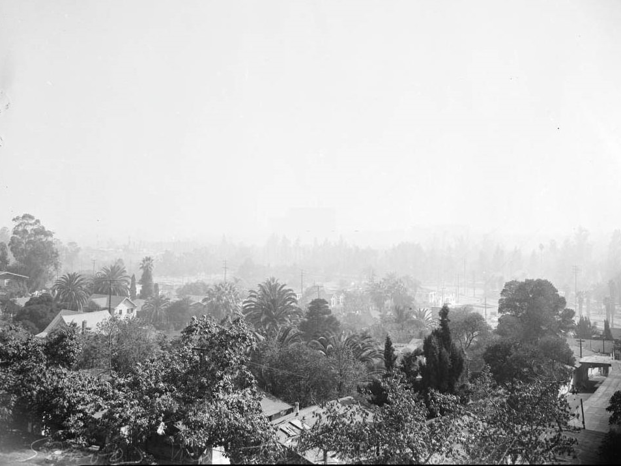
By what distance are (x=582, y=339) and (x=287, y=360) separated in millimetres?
25001

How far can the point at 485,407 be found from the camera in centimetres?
955

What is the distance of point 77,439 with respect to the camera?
9.98 meters

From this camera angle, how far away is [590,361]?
914 inches

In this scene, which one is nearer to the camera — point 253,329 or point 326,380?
point 326,380

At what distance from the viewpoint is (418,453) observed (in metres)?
7.34

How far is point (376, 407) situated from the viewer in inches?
362

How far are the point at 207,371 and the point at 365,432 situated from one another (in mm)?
3603

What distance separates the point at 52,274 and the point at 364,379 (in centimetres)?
4226

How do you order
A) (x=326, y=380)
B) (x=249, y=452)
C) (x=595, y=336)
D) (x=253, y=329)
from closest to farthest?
1. (x=249, y=452)
2. (x=326, y=380)
3. (x=253, y=329)
4. (x=595, y=336)

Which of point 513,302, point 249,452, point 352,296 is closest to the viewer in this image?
point 249,452

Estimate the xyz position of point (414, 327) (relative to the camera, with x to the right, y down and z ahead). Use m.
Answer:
(9.05, 8.27, 38.85)

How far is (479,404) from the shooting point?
9.69 metres

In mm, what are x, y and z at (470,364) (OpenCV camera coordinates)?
(7668, 6303, 21383)

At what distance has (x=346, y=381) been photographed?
59.1 ft

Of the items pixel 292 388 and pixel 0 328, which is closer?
pixel 292 388

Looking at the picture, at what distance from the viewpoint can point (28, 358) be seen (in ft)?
36.8

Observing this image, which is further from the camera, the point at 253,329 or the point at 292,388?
the point at 253,329

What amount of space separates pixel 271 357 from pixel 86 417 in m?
9.47

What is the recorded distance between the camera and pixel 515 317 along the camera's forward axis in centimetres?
2778

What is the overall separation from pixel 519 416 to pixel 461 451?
158 centimetres

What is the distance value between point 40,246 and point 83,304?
902 cm

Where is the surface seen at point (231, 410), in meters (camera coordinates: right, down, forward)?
(-1.64, 3.67, 9.16)
